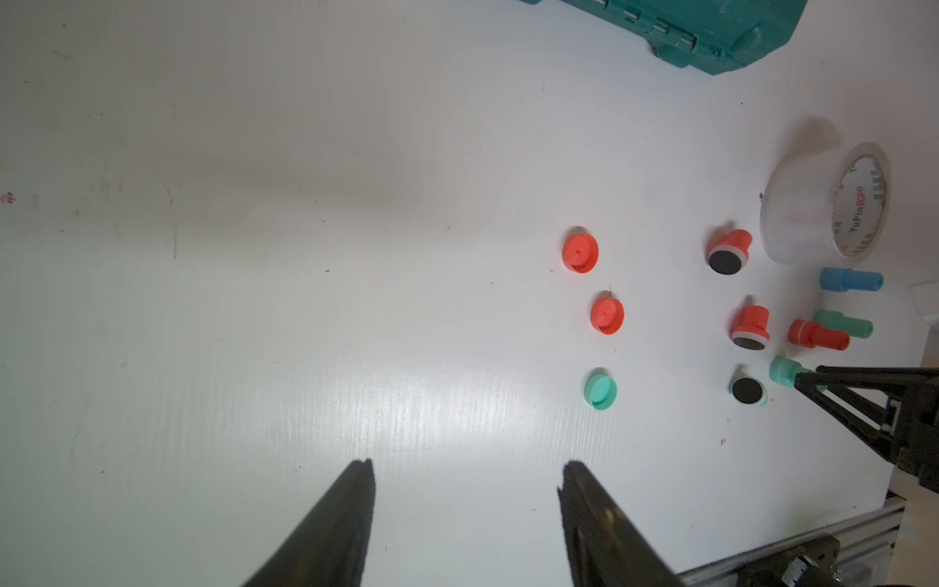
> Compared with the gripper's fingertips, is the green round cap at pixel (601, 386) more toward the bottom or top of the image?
Top.
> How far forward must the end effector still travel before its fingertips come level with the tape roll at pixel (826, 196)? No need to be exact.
206 mm.
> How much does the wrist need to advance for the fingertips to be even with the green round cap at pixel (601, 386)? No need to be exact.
141 mm.
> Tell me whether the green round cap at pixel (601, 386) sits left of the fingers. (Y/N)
N.
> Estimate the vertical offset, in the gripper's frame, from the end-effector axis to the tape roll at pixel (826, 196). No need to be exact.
34 mm up.
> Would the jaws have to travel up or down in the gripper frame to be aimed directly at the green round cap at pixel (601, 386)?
Down.
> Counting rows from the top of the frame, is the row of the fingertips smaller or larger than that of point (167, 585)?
Smaller.
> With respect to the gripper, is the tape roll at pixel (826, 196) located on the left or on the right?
Right.
